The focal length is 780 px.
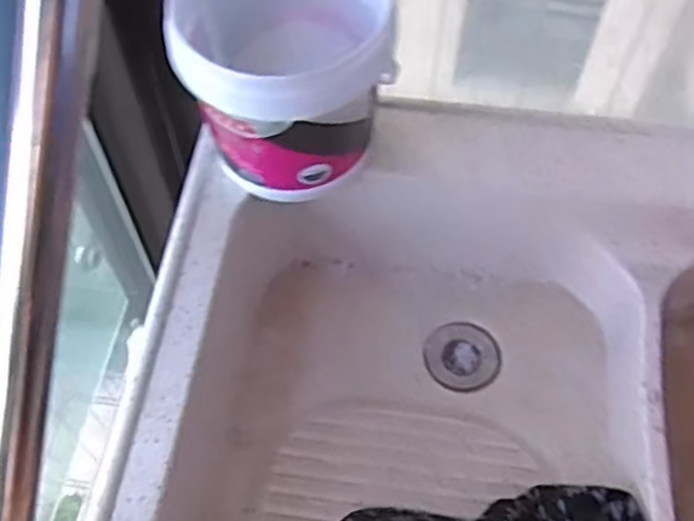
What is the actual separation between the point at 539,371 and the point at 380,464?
0.162m

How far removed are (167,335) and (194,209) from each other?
10.4 centimetres

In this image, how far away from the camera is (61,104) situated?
274mm

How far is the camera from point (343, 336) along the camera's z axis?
66.3 cm

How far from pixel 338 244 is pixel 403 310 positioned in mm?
83

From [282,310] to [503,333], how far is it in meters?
0.190

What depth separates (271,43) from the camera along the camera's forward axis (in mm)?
608

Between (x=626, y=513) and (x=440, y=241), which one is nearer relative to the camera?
(x=626, y=513)

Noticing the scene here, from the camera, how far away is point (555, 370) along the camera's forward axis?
65.0 cm

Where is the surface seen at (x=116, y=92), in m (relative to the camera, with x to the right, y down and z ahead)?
(-0.178, -0.130, 0.604)

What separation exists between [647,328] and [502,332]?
0.118 meters

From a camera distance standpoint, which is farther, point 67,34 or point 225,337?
point 225,337

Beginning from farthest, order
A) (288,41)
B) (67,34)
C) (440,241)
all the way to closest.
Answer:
(440,241)
(288,41)
(67,34)

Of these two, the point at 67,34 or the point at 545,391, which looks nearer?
the point at 67,34

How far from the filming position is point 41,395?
0.306 meters

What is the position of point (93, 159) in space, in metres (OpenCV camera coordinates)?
(-0.214, -0.085, 0.655)

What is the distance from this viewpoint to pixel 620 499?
21.51 inches

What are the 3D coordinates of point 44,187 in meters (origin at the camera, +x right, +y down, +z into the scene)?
(-0.110, -0.026, 0.280)

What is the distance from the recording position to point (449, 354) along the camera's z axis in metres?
0.658

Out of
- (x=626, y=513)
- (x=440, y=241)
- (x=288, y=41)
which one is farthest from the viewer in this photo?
(x=440, y=241)

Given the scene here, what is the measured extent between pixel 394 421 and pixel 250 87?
0.284 metres

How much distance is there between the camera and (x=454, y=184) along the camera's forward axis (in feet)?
2.005

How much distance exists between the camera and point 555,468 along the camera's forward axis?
0.596m
